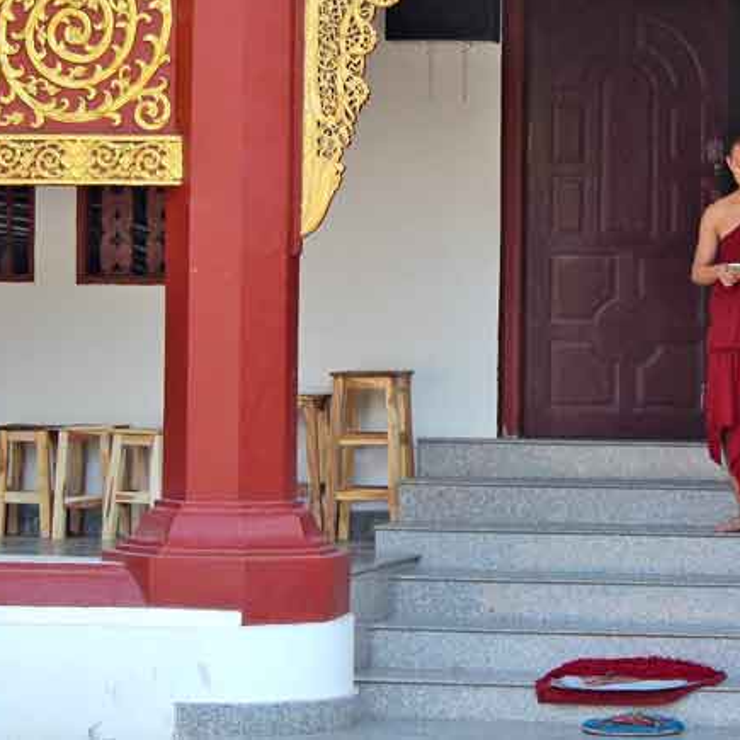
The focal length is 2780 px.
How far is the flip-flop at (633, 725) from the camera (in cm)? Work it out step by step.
Edge pixels: (581, 724), (685, 724)
True size ≈ 34.5 cm
Size in pixels = 685 - 581 = 104 px
Depth = focal length · true size / size in pixels = 2780 · 34.5 / 104 = 922.2 cm
